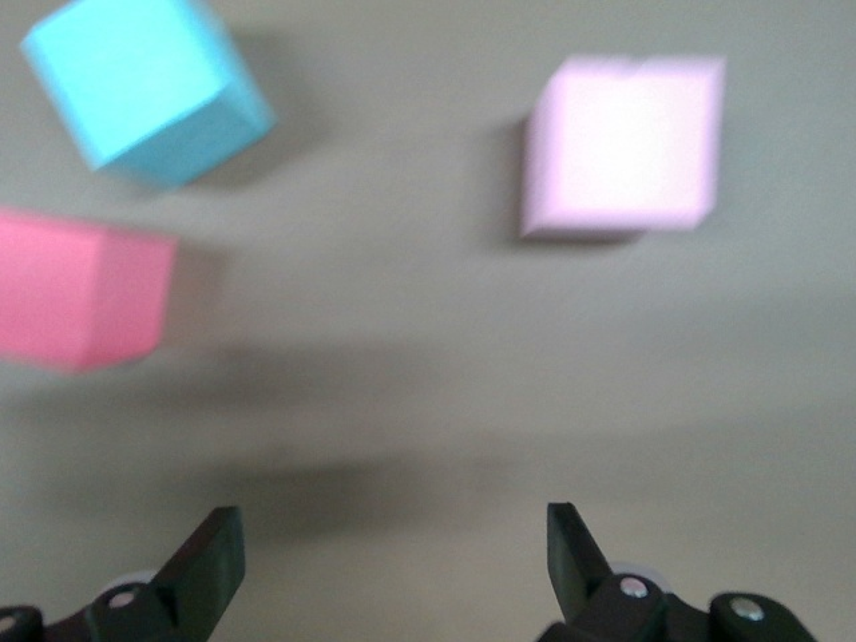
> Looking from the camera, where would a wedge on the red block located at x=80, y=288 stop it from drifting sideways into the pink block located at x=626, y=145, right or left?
Right.
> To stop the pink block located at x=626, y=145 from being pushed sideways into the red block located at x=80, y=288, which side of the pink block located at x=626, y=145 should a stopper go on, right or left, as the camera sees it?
Left.
